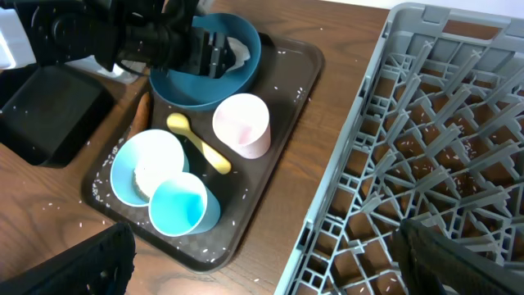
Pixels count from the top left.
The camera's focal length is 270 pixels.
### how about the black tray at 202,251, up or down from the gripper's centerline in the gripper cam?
down

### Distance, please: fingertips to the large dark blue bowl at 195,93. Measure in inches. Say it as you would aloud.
seventeen inches

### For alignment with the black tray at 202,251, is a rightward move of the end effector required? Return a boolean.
false

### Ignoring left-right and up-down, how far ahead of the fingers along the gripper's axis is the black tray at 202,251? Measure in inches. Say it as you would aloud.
eight inches

